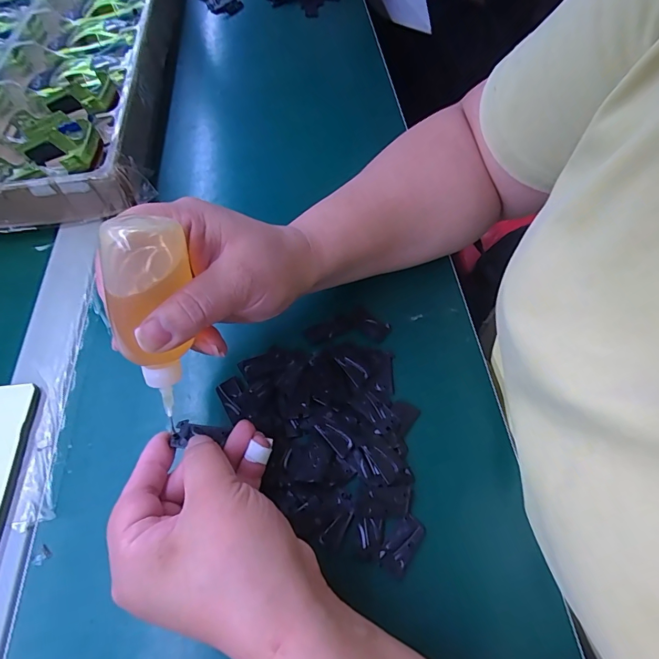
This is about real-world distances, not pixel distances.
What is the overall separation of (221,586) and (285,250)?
0.553 feet

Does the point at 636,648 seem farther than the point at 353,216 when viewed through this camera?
No

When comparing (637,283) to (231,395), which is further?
(231,395)

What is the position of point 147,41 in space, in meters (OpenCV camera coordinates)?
(-0.198, -0.314, 0.461)

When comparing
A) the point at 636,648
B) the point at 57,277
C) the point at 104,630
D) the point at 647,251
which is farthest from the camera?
the point at 57,277

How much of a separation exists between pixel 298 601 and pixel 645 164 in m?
0.24

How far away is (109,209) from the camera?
383 mm

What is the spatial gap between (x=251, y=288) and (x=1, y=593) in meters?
0.23

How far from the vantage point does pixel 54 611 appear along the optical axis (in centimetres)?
23.4

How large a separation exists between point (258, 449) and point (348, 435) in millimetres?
59

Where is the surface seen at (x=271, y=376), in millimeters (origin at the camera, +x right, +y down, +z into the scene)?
(-41, 33, 298)

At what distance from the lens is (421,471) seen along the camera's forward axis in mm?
270

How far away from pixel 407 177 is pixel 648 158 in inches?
5.75

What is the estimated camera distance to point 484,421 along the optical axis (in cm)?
28.9

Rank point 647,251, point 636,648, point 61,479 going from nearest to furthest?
point 636,648
point 647,251
point 61,479

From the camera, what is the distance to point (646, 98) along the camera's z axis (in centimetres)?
19.5

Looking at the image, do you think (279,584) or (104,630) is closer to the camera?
(279,584)

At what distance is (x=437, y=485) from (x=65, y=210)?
0.38 metres

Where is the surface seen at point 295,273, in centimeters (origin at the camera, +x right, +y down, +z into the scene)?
(-2.0, -3.4, 25.1)

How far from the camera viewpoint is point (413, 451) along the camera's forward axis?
0.907ft

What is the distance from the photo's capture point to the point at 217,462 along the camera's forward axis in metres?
0.21

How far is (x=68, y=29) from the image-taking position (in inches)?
20.82

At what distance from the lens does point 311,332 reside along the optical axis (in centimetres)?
32.0
